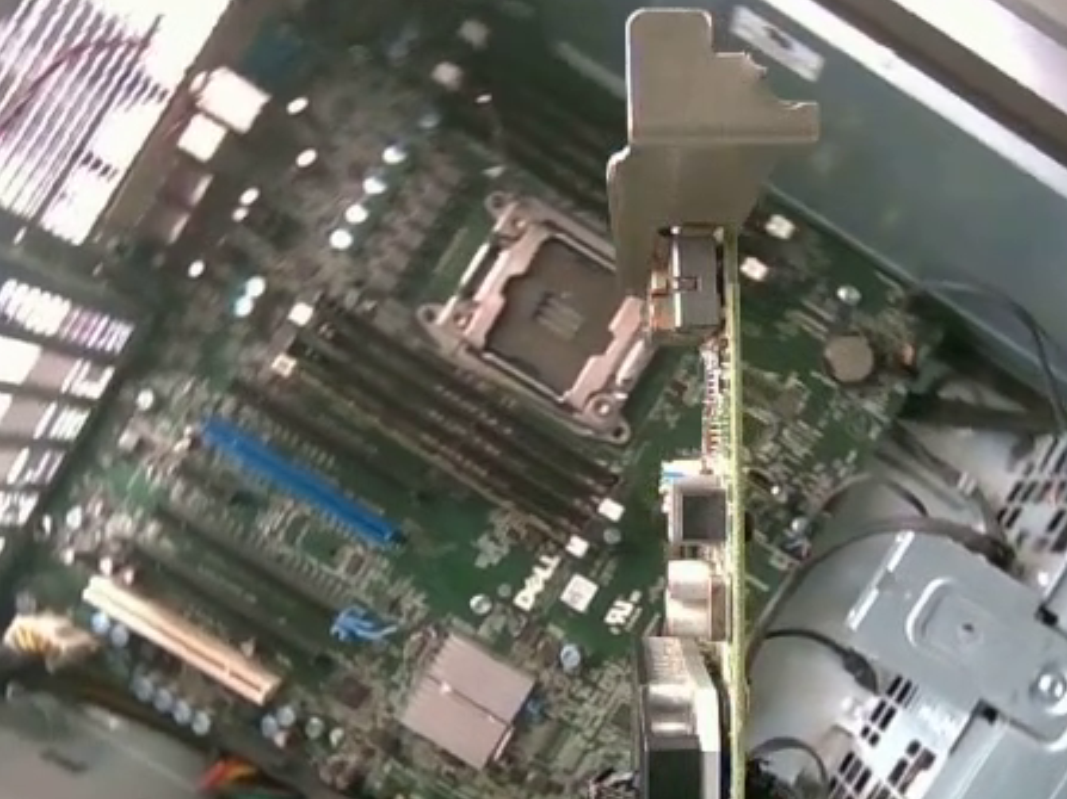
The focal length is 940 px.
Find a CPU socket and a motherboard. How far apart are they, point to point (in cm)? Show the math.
CPU socket: pixel (535, 318), depth ~ 39.5 cm
Motherboard: pixel (361, 533), depth ~ 39.3 cm
Difference across the image ~ 11.6 cm
Depth difference = 39.5 - 39.3 = 0.2 cm
Distance = sqrt(difference across the image**2 + depth difference**2) = sqrt(11.6**2 + 0.2**2) = 11.6 cm
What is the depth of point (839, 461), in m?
0.404
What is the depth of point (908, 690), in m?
0.393
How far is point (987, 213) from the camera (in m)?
0.300
